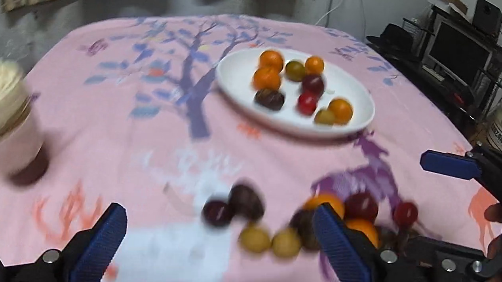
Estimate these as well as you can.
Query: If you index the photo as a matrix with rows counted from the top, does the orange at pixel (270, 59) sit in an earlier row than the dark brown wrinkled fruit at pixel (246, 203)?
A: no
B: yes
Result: B
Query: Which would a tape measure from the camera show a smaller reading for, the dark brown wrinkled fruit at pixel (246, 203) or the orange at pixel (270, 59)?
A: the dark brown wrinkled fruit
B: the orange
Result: A
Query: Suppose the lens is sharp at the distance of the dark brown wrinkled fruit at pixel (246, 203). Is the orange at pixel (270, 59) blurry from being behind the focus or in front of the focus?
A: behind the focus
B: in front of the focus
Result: A
